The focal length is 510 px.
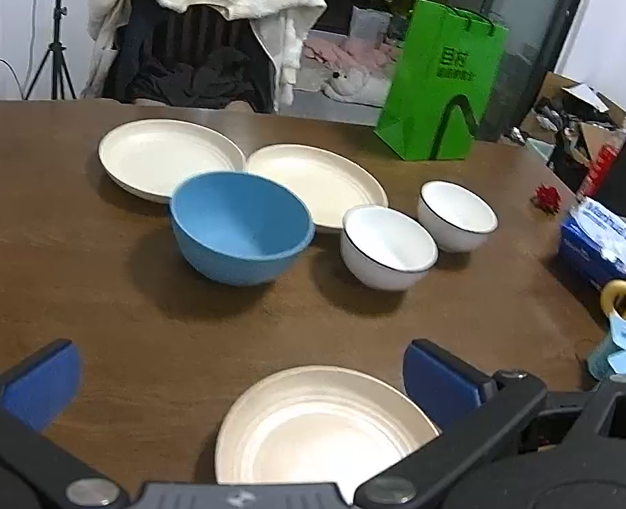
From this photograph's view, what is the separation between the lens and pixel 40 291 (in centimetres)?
44.9

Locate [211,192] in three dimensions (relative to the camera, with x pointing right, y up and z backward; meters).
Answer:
(-0.114, 0.070, -0.562)

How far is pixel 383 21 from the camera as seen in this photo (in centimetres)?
384.5

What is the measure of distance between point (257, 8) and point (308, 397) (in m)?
1.275

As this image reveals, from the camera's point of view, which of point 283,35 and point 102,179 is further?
point 283,35

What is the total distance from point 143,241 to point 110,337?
14.2cm

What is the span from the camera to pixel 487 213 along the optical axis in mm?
704

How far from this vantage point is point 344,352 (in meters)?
0.510

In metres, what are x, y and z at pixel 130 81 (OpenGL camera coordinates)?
(-0.529, 0.505, -1.359)

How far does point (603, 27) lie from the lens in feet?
8.215

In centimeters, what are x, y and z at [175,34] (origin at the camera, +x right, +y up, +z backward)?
(-40.1, 66.1, -138.5)

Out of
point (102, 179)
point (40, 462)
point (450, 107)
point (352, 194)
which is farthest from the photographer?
point (450, 107)

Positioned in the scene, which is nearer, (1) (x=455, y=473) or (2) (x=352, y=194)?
(1) (x=455, y=473)

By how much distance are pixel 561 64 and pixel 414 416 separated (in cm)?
294.1

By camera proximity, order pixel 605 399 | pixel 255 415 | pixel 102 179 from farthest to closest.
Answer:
1. pixel 102 179
2. pixel 255 415
3. pixel 605 399

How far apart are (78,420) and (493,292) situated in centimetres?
53.1

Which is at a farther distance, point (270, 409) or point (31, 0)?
point (31, 0)

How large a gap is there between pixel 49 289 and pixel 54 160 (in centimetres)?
24.3

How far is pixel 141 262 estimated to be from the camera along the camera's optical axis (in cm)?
52.4

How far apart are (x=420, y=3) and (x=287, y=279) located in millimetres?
550

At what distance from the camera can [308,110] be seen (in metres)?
2.837

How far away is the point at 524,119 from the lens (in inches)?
110.36

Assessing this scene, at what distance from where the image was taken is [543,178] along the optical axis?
1.027 m
